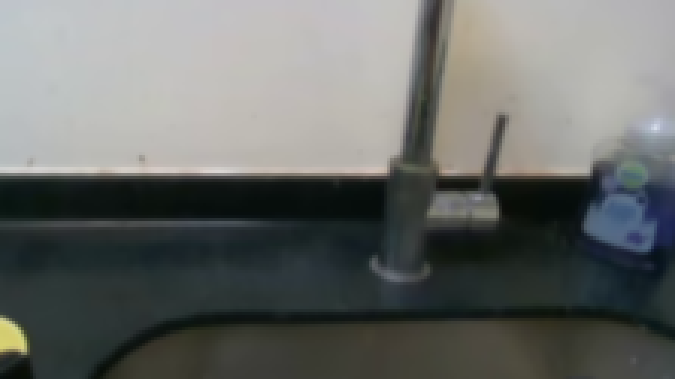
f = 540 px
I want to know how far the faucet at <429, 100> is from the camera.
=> 34.5 cm from the camera.
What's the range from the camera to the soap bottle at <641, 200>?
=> Roughly 40.5 cm from the viewpoint.
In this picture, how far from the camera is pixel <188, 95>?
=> Roughly 40.3 cm from the viewpoint.
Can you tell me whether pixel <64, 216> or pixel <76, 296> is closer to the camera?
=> The nearer one is pixel <76, 296>.
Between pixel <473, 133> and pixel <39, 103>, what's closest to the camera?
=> Should be pixel <39, 103>.
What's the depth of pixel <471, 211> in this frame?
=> I'd estimate 37.4 cm.
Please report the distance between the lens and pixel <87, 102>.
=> The depth is 39.4 cm.
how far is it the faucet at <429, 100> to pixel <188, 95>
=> 18.1 cm
